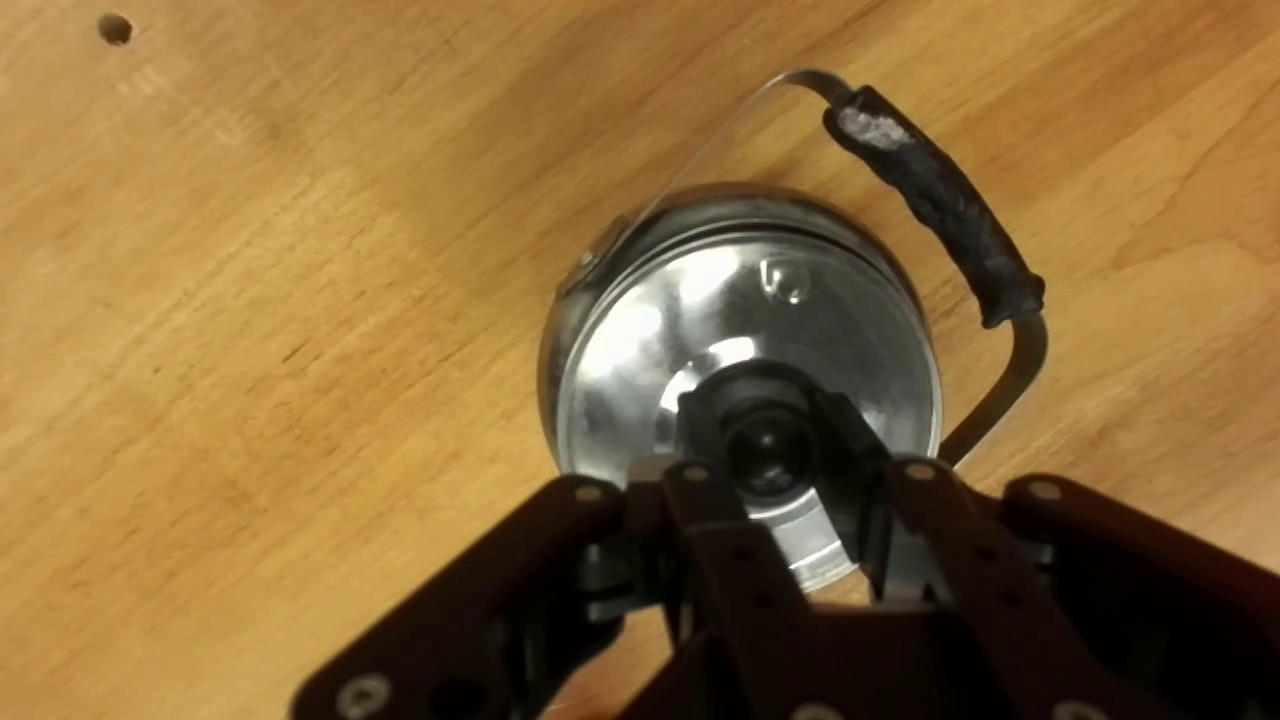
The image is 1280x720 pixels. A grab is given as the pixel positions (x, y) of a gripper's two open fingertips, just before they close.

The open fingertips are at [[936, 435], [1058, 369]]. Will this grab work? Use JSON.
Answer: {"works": false, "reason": "finger_hits_object"}

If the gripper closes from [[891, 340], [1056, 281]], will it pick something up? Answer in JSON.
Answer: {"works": true}

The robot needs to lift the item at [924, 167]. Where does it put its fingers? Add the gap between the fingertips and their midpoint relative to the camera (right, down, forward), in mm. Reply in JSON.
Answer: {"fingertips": [[872, 268], [1005, 209]], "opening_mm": 42, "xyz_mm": [88, -37, 219]}

